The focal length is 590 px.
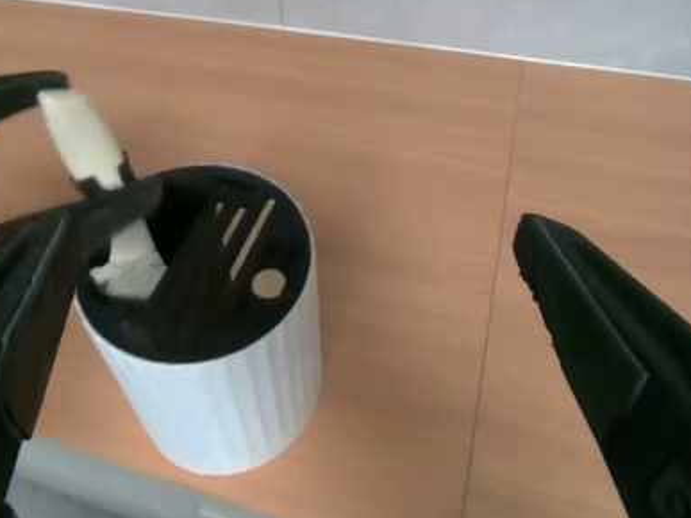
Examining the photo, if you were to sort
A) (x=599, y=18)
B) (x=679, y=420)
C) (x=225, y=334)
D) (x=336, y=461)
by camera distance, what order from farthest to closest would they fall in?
1. (x=599, y=18)
2. (x=336, y=461)
3. (x=225, y=334)
4. (x=679, y=420)

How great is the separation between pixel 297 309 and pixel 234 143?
42.2 cm

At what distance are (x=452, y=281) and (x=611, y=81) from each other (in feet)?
1.113

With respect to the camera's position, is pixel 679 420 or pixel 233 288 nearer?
pixel 679 420

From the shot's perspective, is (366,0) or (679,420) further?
(366,0)

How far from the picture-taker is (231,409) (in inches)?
14.41

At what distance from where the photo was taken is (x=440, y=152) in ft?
2.285

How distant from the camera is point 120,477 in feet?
1.697

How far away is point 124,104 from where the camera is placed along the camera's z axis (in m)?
0.757

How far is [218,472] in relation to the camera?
0.458 meters

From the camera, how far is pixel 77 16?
82.4 centimetres

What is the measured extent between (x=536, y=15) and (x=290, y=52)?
0.982 feet

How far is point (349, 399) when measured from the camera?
517mm

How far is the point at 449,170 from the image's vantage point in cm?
68.0

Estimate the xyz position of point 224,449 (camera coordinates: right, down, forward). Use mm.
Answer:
(-88, 137, 414)

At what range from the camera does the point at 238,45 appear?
77.9 centimetres

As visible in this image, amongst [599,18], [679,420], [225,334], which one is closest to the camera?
[679,420]

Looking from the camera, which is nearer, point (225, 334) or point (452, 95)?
point (225, 334)

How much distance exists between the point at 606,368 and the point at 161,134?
0.706 metres

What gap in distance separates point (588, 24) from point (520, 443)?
480mm

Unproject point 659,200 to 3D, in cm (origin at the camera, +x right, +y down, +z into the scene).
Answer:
(32.6, -6.2, 66.5)

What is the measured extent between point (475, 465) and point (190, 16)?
2.267ft

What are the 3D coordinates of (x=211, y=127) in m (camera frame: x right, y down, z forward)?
(-0.174, -0.169, 0.729)
